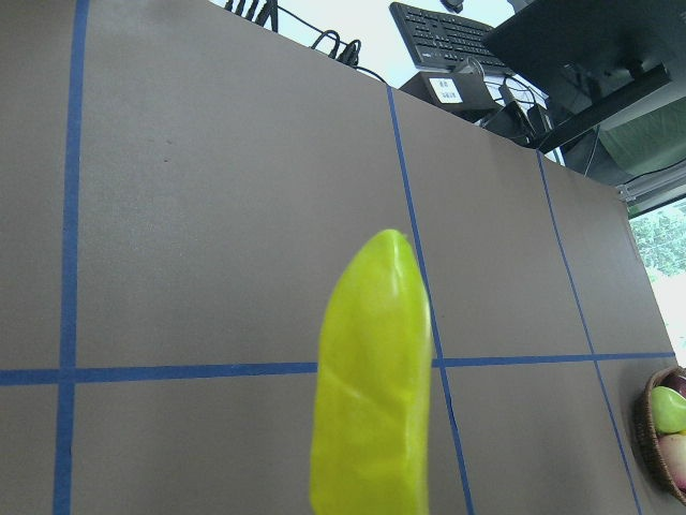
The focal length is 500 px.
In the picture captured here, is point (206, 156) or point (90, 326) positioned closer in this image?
point (90, 326)

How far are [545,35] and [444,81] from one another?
191 millimetres

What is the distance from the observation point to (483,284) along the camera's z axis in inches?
27.44

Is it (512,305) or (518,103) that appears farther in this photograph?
(518,103)

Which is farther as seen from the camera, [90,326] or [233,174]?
[233,174]

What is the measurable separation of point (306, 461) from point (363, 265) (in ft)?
1.061

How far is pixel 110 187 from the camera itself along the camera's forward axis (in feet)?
1.313

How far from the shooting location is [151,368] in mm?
374

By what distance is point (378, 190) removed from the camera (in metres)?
0.619

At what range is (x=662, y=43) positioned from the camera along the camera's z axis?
907 millimetres

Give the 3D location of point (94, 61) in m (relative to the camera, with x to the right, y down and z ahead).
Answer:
(-0.214, -0.171, 0.429)

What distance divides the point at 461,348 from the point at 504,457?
0.138 metres

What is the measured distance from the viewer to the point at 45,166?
0.373 metres

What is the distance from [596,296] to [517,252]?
24.9 centimetres

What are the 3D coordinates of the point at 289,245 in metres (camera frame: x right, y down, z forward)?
(-0.053, -0.014, 0.498)

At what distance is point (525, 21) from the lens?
33.96 inches

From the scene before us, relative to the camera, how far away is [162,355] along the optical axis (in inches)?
15.02

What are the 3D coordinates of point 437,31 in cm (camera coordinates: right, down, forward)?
(21.0, -50.3, 109.9)

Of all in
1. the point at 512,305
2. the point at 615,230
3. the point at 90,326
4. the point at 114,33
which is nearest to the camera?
the point at 90,326

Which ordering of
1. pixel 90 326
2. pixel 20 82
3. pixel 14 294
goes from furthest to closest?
pixel 20 82 > pixel 90 326 > pixel 14 294

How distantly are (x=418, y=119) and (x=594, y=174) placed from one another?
28.16 inches

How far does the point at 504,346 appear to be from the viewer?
67.9cm

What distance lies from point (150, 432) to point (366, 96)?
1.616 ft
